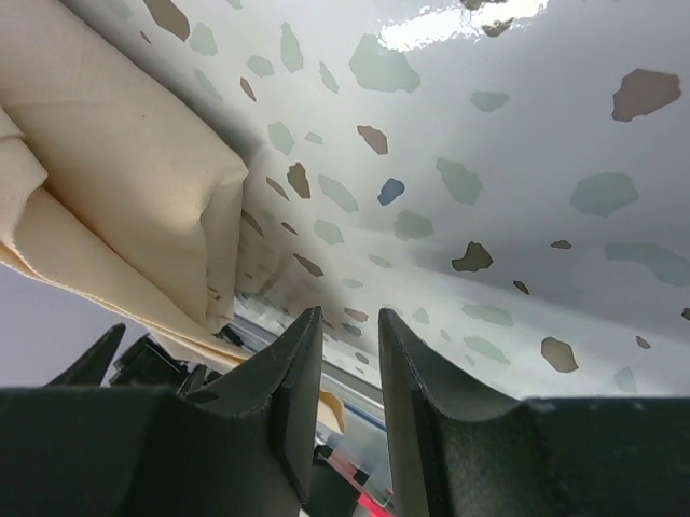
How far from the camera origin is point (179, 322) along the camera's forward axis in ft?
0.594

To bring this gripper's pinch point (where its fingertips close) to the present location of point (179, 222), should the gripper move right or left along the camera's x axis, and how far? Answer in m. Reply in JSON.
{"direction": "left", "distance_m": 0.064}

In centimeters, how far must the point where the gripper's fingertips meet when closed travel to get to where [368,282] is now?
4.9

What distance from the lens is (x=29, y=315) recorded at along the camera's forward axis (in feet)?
2.387

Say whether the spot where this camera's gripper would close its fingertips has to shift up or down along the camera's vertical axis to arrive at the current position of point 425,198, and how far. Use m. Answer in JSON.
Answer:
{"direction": "up", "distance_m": 0.038}

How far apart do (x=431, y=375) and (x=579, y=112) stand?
5.8cm

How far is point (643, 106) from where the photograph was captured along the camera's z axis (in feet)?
0.237

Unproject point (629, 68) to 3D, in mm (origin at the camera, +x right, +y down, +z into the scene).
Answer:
(46, -33, 70)

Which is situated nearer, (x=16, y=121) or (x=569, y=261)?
(x=569, y=261)

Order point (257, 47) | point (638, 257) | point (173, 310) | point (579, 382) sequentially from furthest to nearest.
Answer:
point (173, 310)
point (579, 382)
point (257, 47)
point (638, 257)

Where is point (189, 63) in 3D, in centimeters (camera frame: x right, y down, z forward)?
(-5.9, -7.3, 15.2)

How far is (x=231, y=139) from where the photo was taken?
17.6 centimetres

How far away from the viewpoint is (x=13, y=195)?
12.7cm

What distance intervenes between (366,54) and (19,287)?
2.747 feet

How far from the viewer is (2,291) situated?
0.693 meters

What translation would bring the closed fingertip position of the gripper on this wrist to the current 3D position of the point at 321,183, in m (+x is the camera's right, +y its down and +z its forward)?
(-0.010, -0.048, 0.008)

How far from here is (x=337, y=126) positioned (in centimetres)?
12.8

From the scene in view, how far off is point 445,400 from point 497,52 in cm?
6.6

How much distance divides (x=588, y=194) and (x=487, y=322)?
0.246 feet

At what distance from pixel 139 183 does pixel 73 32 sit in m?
0.063

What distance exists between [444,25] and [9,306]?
868mm

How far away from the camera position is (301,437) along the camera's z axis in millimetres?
90

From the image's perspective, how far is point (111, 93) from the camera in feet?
0.501

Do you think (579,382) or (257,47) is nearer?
(257,47)

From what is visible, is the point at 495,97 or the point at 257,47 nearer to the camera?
the point at 495,97

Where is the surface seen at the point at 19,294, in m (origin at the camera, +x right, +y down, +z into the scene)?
(-0.567, 0.050, 0.712)

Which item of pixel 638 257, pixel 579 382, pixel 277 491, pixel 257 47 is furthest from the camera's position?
pixel 579 382
